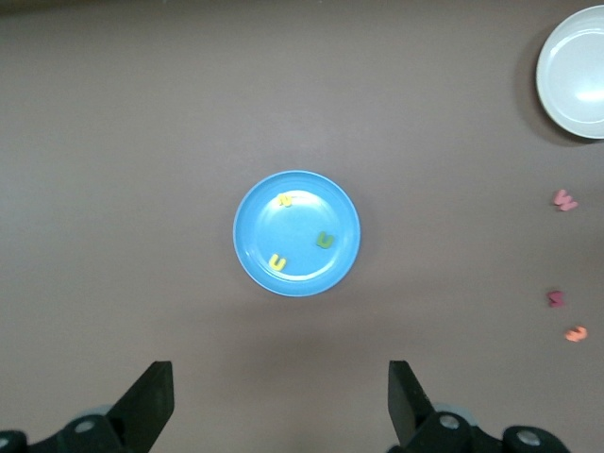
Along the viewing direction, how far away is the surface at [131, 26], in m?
0.577 m.

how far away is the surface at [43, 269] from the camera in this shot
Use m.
0.603 m.

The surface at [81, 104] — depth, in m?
0.586 m.

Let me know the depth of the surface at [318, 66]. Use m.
0.578 m.

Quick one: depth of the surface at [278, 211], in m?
0.590 m.

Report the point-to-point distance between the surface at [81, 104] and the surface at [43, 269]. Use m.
0.279 m.

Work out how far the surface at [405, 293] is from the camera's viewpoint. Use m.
0.599 m.

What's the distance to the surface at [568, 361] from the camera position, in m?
0.604 m.

